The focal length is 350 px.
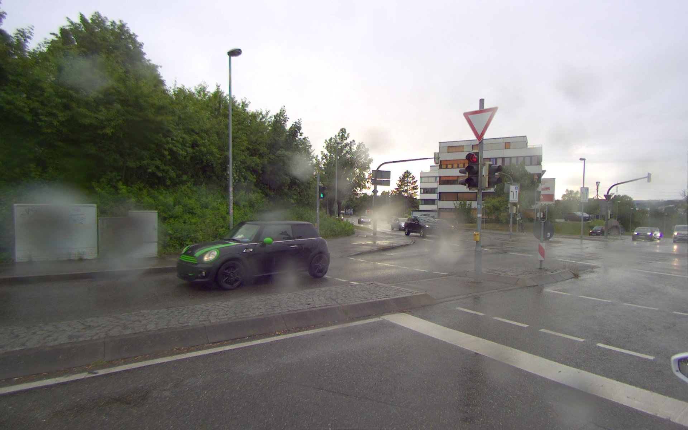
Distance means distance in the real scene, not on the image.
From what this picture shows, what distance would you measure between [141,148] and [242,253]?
924 cm

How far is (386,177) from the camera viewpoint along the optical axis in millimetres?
29788

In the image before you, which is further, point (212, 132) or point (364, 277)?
point (212, 132)

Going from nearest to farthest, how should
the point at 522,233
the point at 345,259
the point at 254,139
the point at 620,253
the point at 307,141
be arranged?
the point at 522,233
the point at 345,259
the point at 620,253
the point at 254,139
the point at 307,141

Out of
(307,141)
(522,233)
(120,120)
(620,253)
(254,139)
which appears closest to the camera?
(522,233)

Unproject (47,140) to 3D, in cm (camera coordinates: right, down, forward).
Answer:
(-1064, -264, 1255)

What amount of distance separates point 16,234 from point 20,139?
4470 mm

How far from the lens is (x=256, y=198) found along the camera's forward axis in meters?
19.6

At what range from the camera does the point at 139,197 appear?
1414cm

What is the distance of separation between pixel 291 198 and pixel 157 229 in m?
11.9

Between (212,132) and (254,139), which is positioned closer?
(212,132)

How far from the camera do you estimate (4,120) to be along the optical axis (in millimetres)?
11463

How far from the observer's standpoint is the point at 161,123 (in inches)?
577

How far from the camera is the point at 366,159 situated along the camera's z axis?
153ft

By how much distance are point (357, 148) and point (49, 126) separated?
38465 millimetres

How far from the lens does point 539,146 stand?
64.5 metres

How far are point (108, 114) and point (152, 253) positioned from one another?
17.9 ft

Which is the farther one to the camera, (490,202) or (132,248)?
(490,202)

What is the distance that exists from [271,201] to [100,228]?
13525 millimetres

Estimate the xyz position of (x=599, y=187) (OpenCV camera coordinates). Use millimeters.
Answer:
(25620, -2925, 35759)

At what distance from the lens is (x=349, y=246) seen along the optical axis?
52.2ft

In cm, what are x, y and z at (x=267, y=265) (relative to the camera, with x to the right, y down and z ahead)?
(-180, 105, 799)

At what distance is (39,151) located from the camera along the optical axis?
40.1 feet
